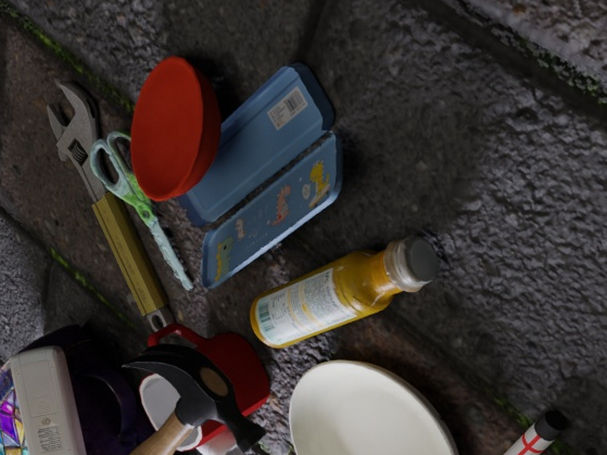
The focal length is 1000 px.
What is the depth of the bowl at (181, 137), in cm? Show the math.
Edge pixels: (175, 56), (175, 197)
Actual size ≈ 12.3 cm
Apparent size = 197 - 56 = 141 px
Distance = focal length * actual size / apparent size = 1000 * 12.3 / 141 = 87.2 cm
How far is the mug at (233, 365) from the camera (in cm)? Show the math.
Edge pixels: (163, 327), (220, 432)
Actual size ≈ 11.7 cm
Apparent size = sqrt((220 - 163)^2 + (432 - 327)^2) = 119 px
Distance = focal length * actual size / apparent size = 1000 * 11.7 / 119 = 98.3 cm
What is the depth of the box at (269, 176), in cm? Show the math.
Edge pixels: (303, 65), (204, 288)
Actual size ≈ 20.8 cm
Apparent size = sqrt((303 - 204)^2 + (288 - 65)^2) = 244 px
Distance = focal length * actual size / apparent size = 1000 * 20.8 / 244 = 85.2 cm
